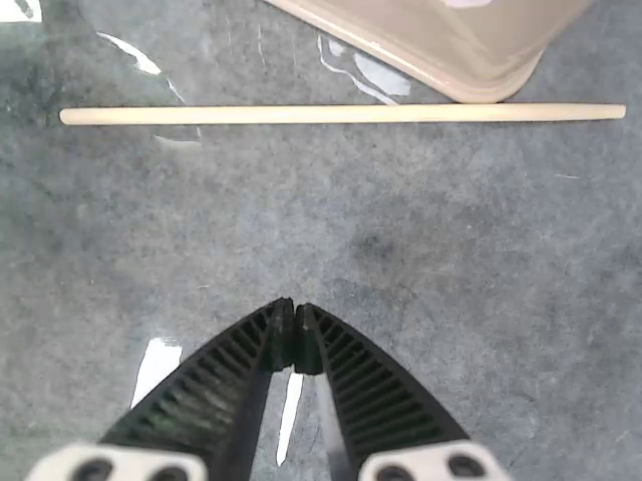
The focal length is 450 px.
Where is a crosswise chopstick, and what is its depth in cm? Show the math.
Pixel: (341, 115)
Endpoints: (59, 117), (625, 111)
Span in the image = √((625 - 59)² + (117 - 111)²) = 566 px
Physical span ≈ 19.9 cm
Depth = focal length · physical span / span in the image = 450 · 19.9 / 566 = 15.8 cm
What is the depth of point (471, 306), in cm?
15.8
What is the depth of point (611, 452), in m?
0.15
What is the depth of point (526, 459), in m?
0.16
